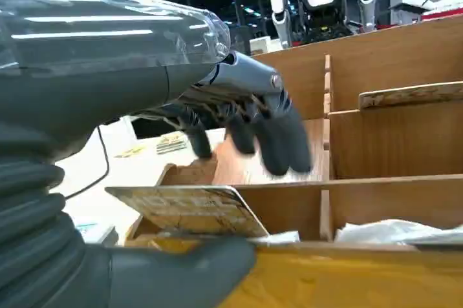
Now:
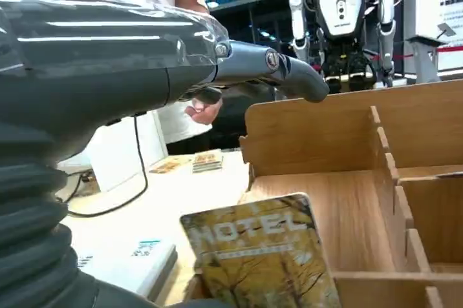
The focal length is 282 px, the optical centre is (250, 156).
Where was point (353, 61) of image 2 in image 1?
[334, 32]
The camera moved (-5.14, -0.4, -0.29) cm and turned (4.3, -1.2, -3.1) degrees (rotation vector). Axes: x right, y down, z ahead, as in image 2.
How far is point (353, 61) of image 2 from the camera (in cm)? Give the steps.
Match in image 1: (334, 32)
Lens distortion: small
With the camera's turn undone = (334, 32) rotated by (-4.3, 1.2, 3.1) degrees = (344, 60)
Shift in x = 344 - 353 = -9 px, too small to triangulate
Depth by eye ~ 172.5 cm
